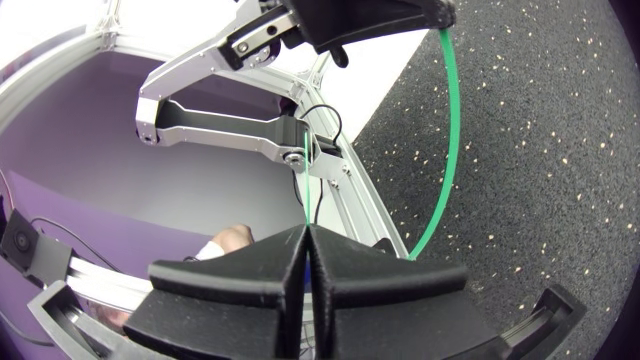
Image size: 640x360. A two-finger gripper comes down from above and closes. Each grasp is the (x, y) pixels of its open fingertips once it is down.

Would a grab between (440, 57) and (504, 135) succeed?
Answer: Yes

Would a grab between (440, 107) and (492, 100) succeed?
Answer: Yes

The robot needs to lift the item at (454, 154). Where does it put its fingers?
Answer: [[448, 88], [475, 127]]

